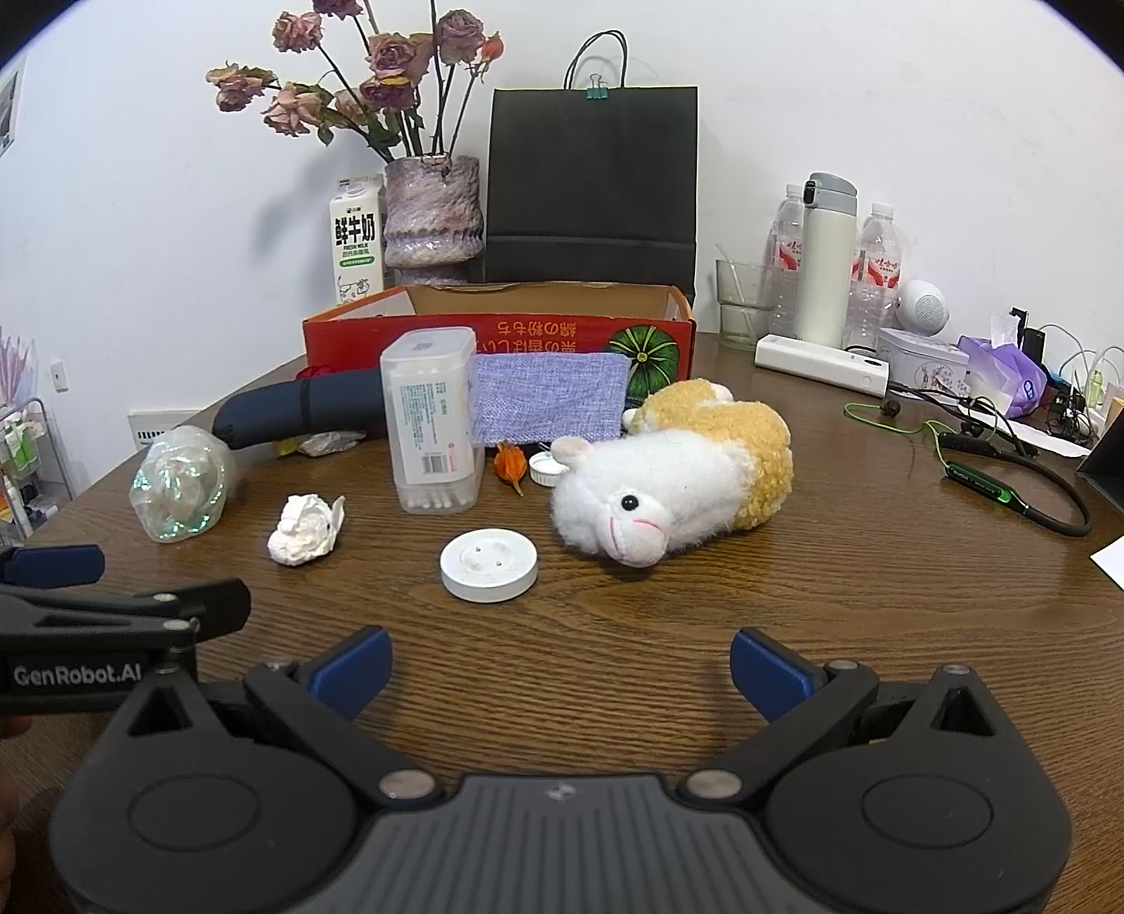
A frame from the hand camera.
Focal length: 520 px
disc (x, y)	(489, 564)
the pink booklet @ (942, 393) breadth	not in frame
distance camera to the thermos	19.3 inches
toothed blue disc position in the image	no toothed blue disc in this image
